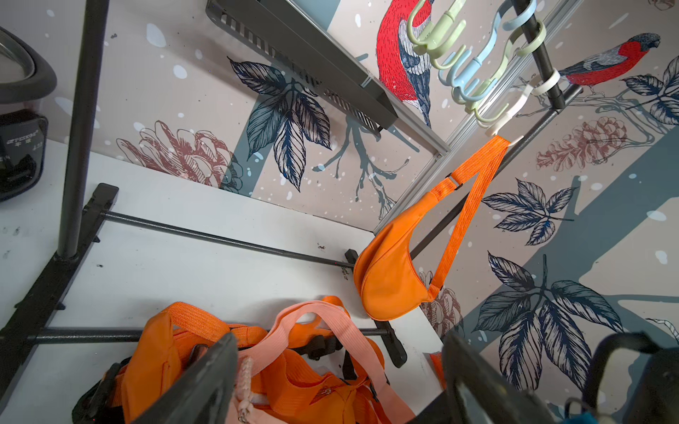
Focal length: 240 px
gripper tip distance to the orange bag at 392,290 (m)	0.406
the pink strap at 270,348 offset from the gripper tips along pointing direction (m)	0.149
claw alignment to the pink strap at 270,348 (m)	left by 0.094, then down by 0.223
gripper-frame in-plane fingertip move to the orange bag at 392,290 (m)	right by 0.109, then down by 0.263
